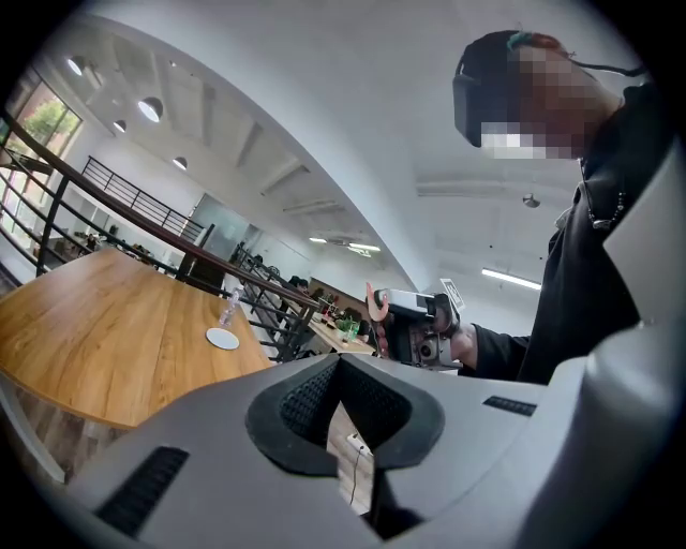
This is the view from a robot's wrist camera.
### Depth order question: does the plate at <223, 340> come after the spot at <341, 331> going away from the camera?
nope

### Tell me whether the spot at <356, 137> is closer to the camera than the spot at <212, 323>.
nope

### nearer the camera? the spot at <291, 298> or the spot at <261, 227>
spot at <291, 298>

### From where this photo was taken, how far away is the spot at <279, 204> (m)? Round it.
6.0

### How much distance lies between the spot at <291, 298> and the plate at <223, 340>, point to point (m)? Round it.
0.9

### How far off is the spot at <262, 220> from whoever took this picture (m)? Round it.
5.8

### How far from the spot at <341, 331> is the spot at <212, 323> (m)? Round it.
1.3

